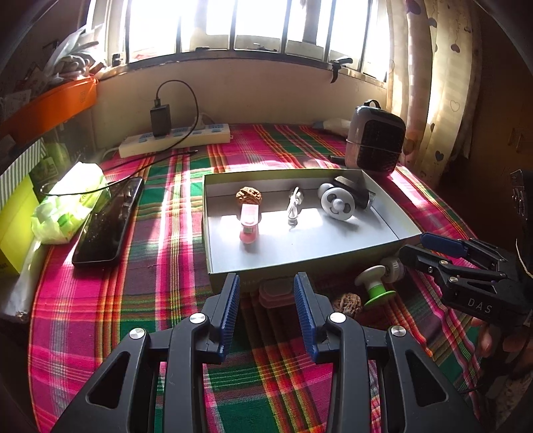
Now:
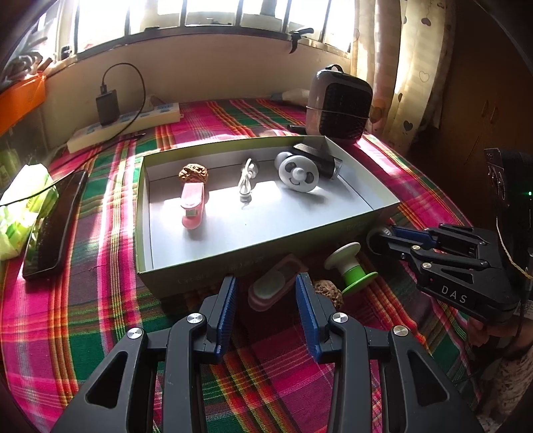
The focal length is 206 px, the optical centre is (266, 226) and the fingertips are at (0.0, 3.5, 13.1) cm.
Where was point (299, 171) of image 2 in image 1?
[338, 202]
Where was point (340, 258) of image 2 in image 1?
[367, 277]
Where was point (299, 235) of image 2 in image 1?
[336, 257]
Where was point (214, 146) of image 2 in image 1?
[267, 173]
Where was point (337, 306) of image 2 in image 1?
[353, 313]
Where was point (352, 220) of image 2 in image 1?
[380, 247]
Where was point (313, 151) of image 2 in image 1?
[351, 183]
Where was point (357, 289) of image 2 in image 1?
[378, 304]
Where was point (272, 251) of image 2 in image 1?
[314, 268]
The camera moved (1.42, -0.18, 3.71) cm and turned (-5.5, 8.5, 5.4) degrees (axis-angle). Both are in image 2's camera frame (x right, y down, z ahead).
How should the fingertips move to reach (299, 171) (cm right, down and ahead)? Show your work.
Match in image 1: (338, 202)
Lens distortion: small
Corrected for the turn = (338, 202) rotated by (5.5, -8.5, -5.4) degrees = (303, 178)
Shift in y = 178 - 171 = 7 px, too small to triangulate
Depth ≈ 21.1 cm
Right of the camera ≈ 3.5 cm
Down from the camera ≈ -5.9 cm
From the fingertips = (right, down, depth) - fingertips = (3.5, -5.9, 21.1) - (0.0, 3.5, 13.1) = (3.5, -9.4, 8.0) cm
If I closed now, would that point be between the fingertips? no
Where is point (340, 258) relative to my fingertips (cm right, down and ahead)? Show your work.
Match in image 1: (367, 277)
Lens distortion: too large to triangulate
Depth ≈ 14.2 cm
Right of the camera ≈ 5.4 cm
Down from the camera ≈ 2.3 cm
From the fingertips = (right, down, depth) - fingertips = (5.4, 2.3, 14.2) - (0.0, 3.5, 13.1) = (5.4, -1.2, 1.1) cm
If I closed now, would that point be between the fingertips? no
